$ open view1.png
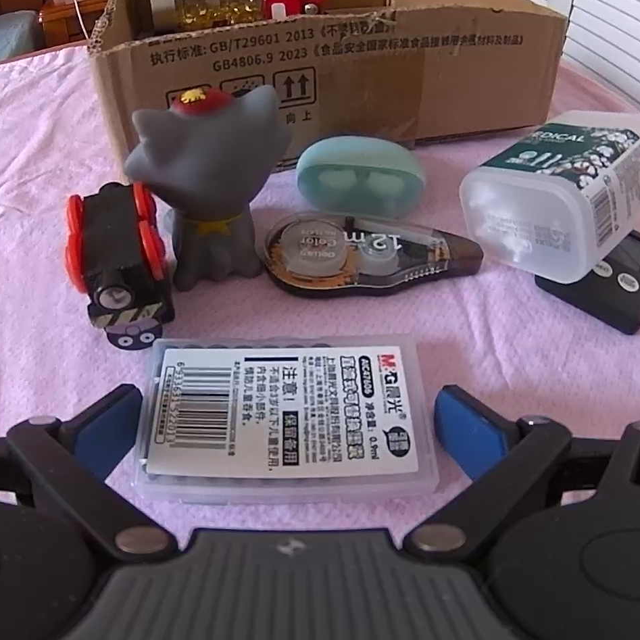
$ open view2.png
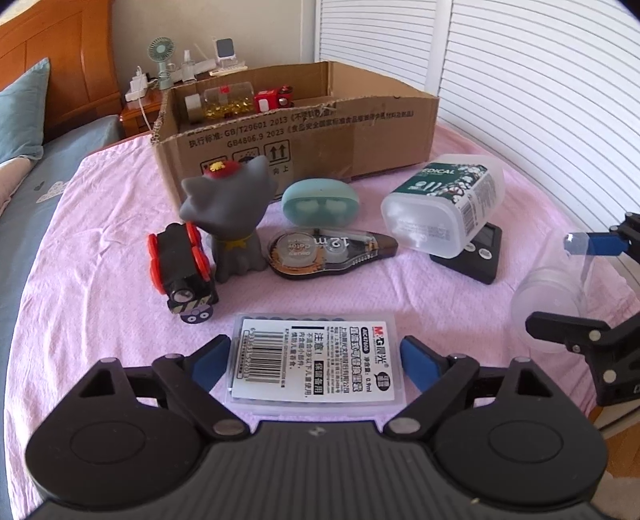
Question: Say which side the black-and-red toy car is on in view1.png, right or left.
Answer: left

